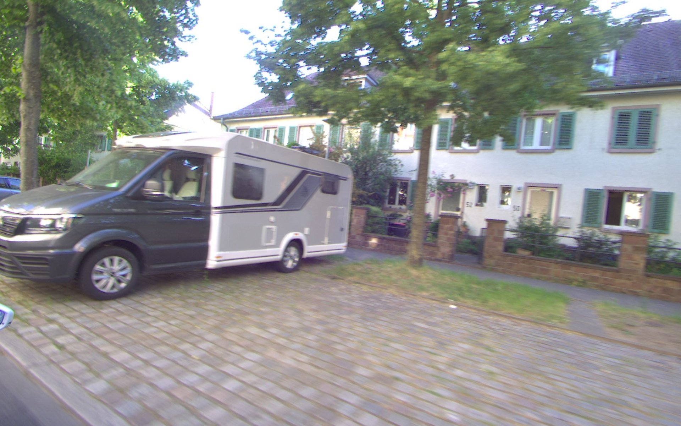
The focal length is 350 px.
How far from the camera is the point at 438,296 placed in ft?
21.7

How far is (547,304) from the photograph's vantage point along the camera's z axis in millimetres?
6591

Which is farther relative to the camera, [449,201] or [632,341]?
[449,201]

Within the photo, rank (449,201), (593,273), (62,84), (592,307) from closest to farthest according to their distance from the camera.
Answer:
(592,307) < (62,84) < (593,273) < (449,201)

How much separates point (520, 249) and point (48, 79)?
42.9 ft

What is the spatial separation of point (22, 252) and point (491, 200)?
14.5m

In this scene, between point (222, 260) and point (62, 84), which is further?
point (62, 84)

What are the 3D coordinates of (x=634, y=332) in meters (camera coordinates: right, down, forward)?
(4.65, 1.68, 5.57)

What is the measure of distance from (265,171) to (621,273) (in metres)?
9.39

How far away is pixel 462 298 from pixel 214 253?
4.60 meters

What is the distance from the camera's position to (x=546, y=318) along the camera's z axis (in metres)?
5.81

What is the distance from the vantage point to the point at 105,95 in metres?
7.92

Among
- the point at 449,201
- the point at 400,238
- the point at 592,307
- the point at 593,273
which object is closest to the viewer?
the point at 592,307

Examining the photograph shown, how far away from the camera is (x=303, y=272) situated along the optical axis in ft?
26.3

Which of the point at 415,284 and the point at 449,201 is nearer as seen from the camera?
the point at 415,284

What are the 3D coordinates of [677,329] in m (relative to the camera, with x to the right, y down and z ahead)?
(5.60, 1.72, 5.84)

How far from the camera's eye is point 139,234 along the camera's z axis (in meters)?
4.91

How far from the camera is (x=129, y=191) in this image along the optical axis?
4.80 meters

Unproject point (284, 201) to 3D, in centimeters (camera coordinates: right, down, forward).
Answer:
(-119, -42, 722)

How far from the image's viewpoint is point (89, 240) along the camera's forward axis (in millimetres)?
4440

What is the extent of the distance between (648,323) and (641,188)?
8.40 m

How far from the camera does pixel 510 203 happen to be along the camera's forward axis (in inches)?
664

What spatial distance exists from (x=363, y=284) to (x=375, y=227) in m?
6.11
